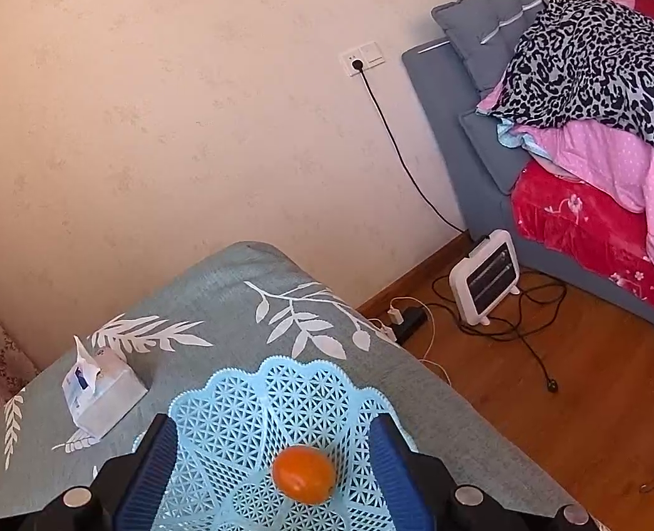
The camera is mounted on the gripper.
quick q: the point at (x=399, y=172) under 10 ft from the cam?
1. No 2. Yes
2
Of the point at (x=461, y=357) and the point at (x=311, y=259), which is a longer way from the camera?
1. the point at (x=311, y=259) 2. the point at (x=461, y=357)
1
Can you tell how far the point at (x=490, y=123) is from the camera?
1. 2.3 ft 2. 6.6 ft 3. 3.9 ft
3
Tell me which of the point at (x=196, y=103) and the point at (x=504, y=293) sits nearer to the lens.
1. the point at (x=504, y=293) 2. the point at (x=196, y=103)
2
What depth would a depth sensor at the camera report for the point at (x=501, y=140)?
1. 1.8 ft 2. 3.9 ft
2
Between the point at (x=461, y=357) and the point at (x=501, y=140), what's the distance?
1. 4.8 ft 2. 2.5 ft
2
